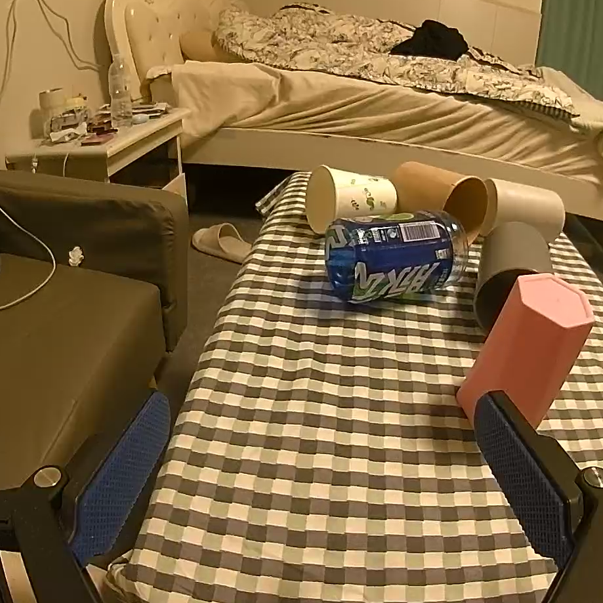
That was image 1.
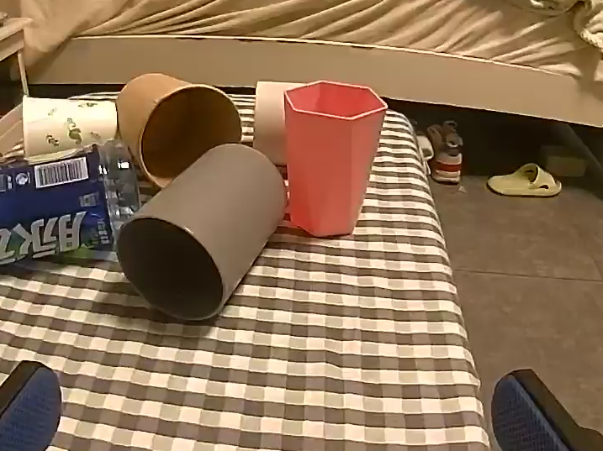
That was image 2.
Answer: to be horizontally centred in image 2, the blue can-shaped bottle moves right.
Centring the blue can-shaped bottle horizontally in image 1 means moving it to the left.
